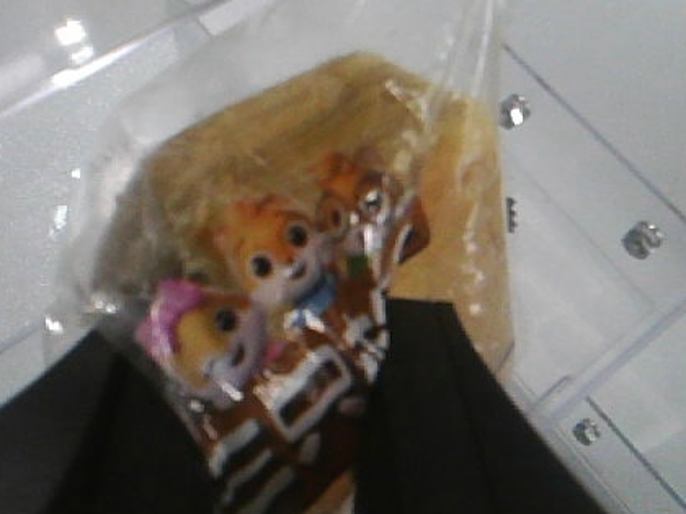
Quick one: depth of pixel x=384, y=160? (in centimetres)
~11.9 cm.

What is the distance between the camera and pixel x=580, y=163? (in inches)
~13.6 in.

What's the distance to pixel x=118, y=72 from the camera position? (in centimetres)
~32.7 cm.

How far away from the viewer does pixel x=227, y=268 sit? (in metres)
~0.100 m.

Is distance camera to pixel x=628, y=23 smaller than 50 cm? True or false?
True.

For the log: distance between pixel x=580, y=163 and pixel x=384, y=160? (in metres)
~0.246 m.

